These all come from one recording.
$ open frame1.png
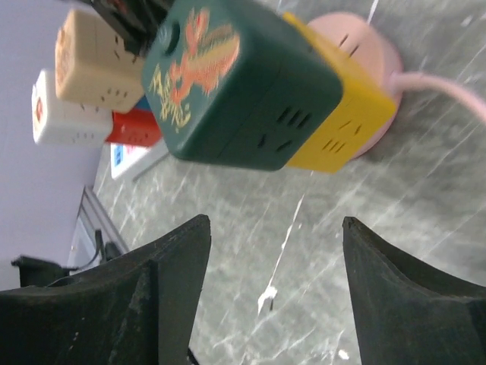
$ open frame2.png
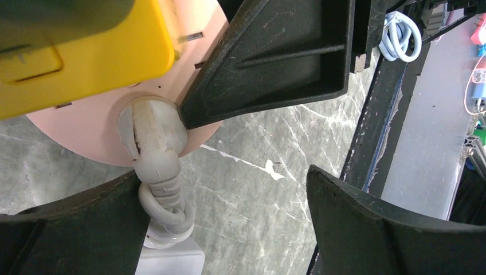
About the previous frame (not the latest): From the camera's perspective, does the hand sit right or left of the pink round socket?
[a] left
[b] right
a
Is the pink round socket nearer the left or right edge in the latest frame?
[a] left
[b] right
a
